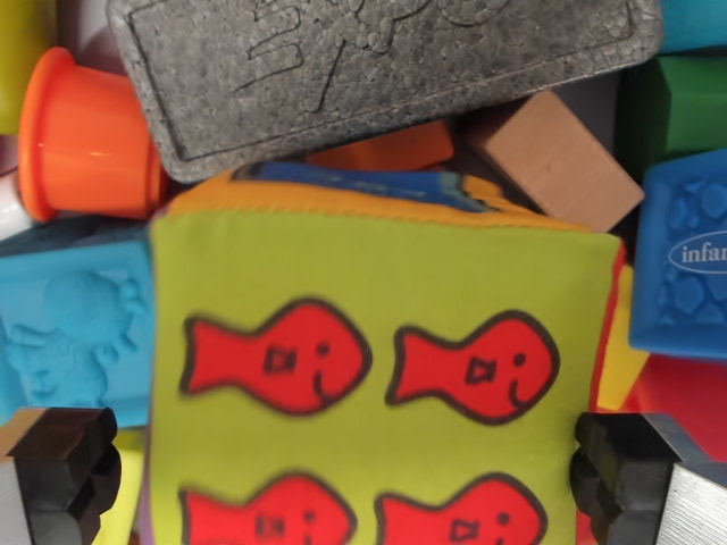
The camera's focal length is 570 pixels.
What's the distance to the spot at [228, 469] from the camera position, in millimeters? 93 mm
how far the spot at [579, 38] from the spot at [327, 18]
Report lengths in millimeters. 58 mm
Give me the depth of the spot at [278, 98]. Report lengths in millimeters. 144 mm
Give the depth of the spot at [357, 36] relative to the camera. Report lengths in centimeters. 13.6 cm
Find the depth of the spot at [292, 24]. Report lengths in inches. 5.4 in
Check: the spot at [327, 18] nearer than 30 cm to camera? yes
